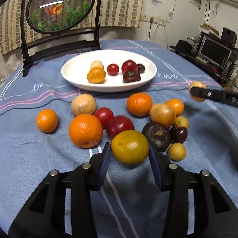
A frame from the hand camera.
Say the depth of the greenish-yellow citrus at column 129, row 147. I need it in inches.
4.4 in
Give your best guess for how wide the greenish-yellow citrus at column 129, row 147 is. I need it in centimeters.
4.1 cm
